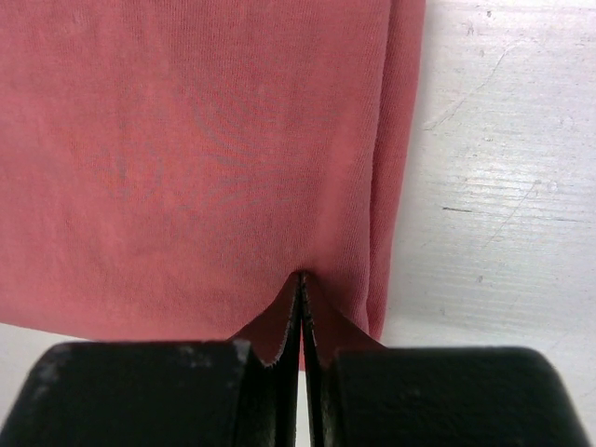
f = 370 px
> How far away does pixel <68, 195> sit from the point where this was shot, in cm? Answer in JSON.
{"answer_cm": 15.1}
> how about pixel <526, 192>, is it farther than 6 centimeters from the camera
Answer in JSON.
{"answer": true}
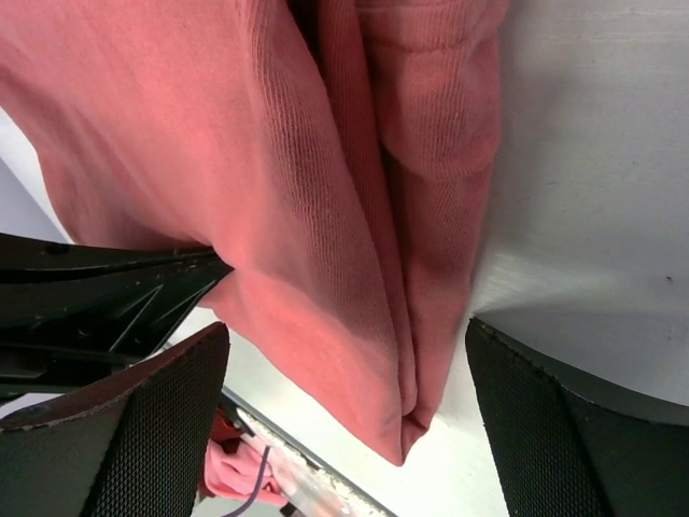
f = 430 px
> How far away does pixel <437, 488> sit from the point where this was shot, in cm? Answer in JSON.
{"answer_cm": 27.9}
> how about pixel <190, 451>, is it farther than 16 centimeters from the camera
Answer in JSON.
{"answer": false}
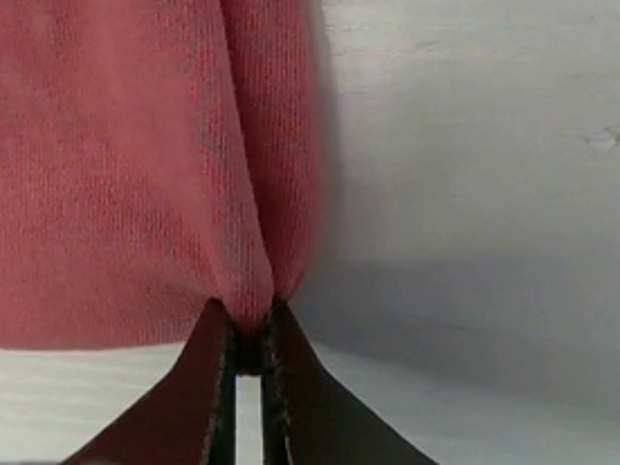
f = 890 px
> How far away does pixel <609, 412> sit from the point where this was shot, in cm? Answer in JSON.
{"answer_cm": 14.2}
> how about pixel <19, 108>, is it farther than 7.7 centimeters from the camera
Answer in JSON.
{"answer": true}
